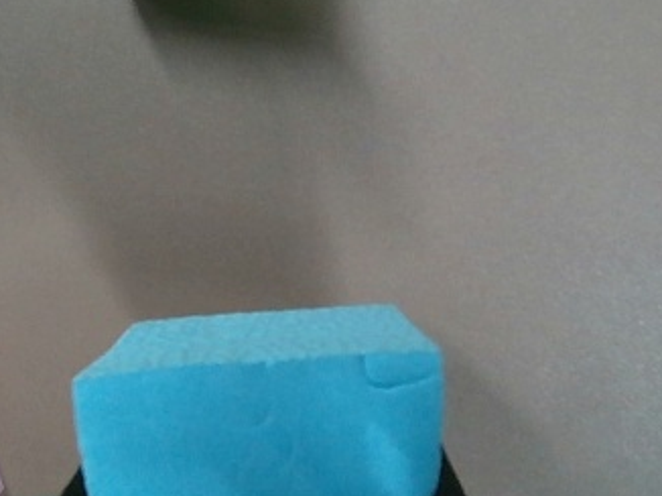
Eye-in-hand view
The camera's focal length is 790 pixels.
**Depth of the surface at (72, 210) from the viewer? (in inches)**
9.9in

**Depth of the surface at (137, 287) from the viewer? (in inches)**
10.0in

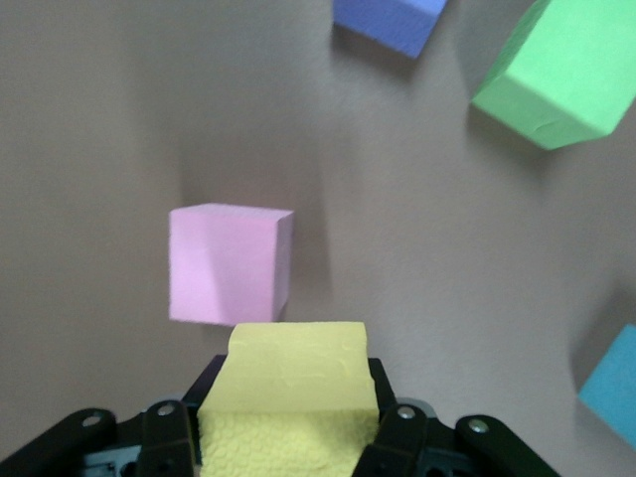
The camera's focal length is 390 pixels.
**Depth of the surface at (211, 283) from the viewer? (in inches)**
8.4in

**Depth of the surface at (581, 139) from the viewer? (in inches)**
8.1in

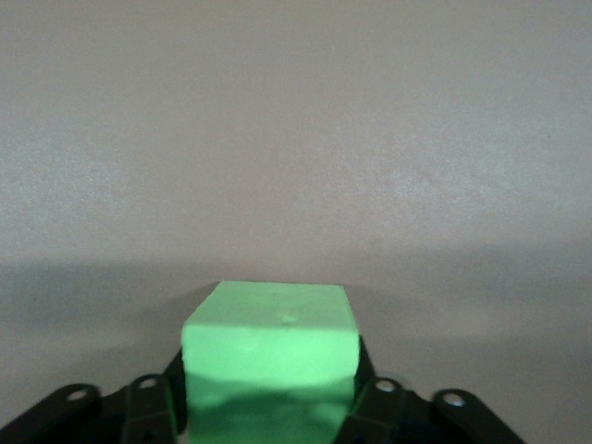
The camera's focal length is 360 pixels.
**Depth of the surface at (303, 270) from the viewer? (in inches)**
7.2in

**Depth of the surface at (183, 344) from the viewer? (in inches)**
4.8in

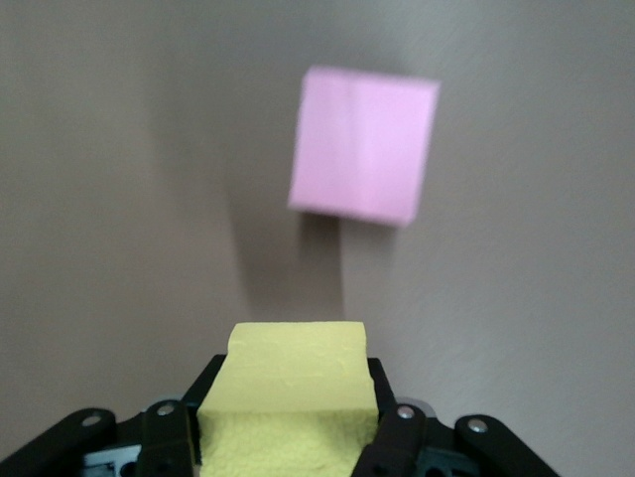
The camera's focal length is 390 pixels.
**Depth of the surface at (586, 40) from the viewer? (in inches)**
8.3in

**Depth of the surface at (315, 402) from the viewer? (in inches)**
4.9in

